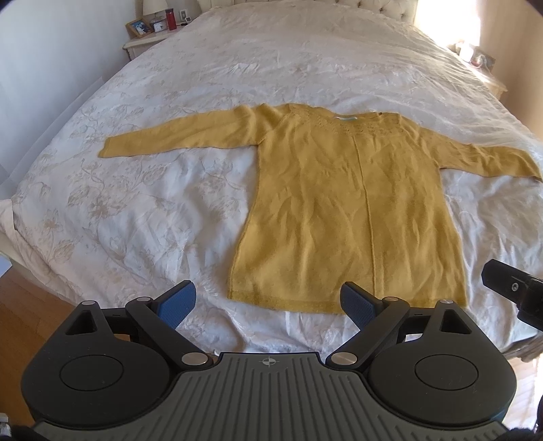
* **distance camera to the mustard yellow knitted sweater located at (339, 203):** 16.2 inches
* **viewer distance to the spot at pixel (97, 332):** 2.5 inches
* **viewer distance to the nightstand located at (146, 37):** 49.8 inches
* **the nightstand located at (146, 37) / the mustard yellow knitted sweater located at (339, 203) distance:** 74.1 inches
* **the spot at pixel (83, 75) distance from lens:** 42.5 inches
* **deeper object, the spot at pixel (127, 58) vs the bed located at (135, 210):** The spot at pixel (127, 58)
* **nearer of the spot at pixel (246, 359) and the spot at pixel (128, 238):** The spot at pixel (246, 359)
